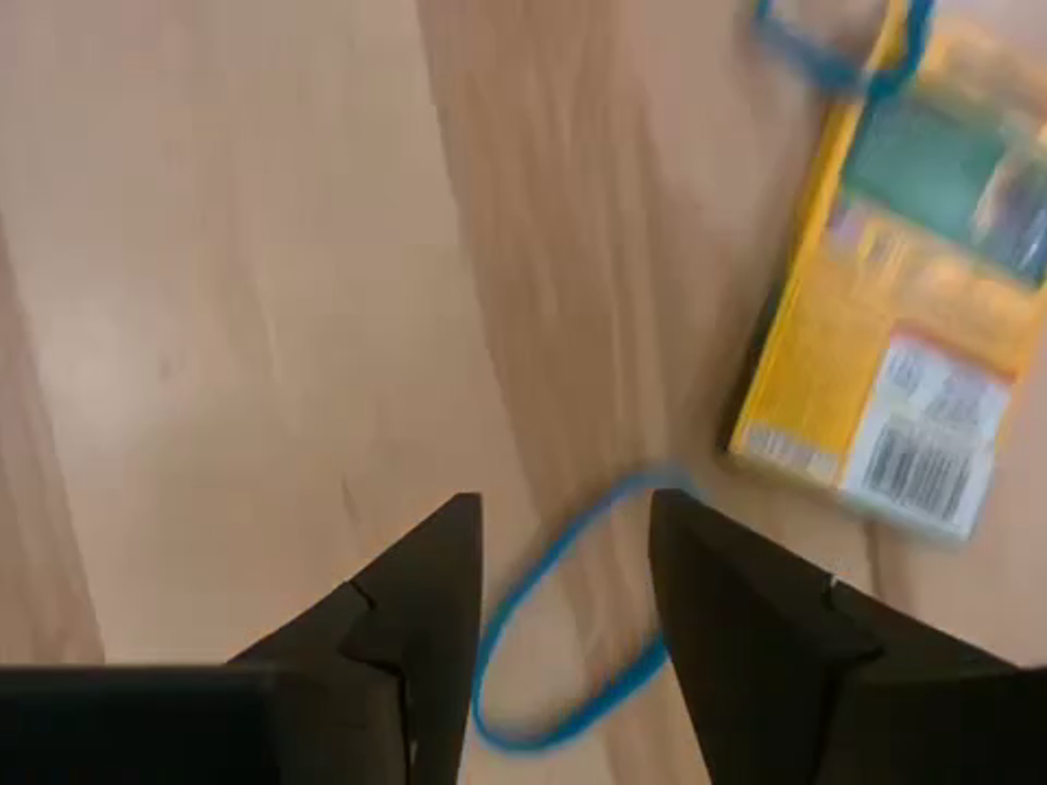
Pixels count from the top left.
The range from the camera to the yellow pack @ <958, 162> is 16 cm.
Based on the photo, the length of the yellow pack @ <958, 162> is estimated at 11 cm.
